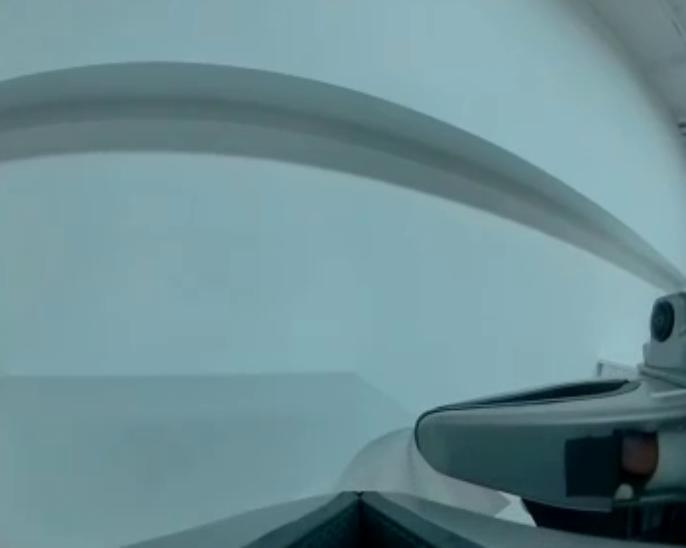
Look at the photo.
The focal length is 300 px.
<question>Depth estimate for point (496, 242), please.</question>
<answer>1085 mm</answer>
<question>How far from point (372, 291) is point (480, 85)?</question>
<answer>785 mm</answer>
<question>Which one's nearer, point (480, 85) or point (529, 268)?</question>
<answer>Point (480, 85)</answer>
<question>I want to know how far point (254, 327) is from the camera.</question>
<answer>750 mm</answer>
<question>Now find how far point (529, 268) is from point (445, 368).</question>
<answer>606 mm</answer>
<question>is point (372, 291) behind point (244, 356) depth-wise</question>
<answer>Yes</answer>
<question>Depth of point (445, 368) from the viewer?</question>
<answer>965 mm</answer>
